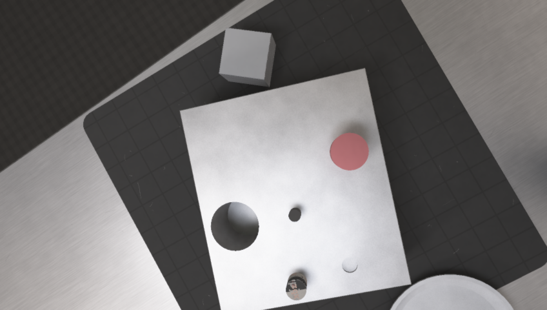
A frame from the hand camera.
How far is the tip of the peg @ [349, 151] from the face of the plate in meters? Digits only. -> 0.03
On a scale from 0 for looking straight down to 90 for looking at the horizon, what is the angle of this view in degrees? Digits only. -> 6
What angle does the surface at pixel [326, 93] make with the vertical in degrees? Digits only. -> 90
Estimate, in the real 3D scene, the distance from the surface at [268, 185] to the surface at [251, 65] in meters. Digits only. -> 0.12
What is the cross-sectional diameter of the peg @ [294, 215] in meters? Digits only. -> 0.01
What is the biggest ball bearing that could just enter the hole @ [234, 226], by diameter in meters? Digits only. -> 0.04
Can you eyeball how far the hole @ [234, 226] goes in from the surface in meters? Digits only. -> 0.07
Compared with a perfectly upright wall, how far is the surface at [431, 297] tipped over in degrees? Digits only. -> 90
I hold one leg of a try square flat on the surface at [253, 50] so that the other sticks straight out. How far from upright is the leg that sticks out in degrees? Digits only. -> 0
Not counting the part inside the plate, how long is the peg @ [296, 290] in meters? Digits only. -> 0.02
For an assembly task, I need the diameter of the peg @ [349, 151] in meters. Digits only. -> 0.03
